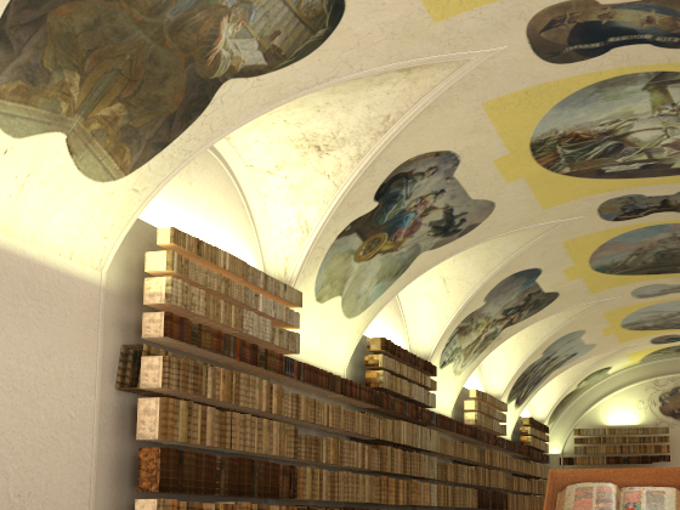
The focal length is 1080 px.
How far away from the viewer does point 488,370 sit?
99.8 ft

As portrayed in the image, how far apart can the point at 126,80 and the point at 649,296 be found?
20543mm

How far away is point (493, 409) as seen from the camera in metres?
28.5

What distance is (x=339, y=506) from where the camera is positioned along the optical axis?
55.9 feet

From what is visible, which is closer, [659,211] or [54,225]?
[54,225]

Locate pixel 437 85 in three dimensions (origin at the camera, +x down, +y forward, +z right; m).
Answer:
(-2.19, 14.11, 1.28)

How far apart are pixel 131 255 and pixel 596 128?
25.0ft

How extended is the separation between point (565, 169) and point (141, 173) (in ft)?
28.1

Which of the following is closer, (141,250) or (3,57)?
(3,57)

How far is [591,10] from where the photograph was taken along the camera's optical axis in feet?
42.1

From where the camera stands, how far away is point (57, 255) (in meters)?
11.1

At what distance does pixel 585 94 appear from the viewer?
15186 millimetres

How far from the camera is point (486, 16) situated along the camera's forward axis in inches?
501

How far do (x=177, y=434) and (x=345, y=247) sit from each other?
5581mm

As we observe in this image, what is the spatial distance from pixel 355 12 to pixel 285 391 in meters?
5.57

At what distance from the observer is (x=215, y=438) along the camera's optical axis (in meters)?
12.9

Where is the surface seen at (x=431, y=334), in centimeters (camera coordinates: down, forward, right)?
(172, 2321, 199)

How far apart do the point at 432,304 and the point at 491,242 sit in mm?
2303

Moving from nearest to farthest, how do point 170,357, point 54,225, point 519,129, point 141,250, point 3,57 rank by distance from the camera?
1. point 3,57
2. point 54,225
3. point 170,357
4. point 141,250
5. point 519,129

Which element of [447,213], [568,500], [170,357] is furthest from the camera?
[447,213]

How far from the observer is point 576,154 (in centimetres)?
1748

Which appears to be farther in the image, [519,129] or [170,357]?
[519,129]

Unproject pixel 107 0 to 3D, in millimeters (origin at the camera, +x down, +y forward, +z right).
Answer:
(-2247, 9943, -2052)
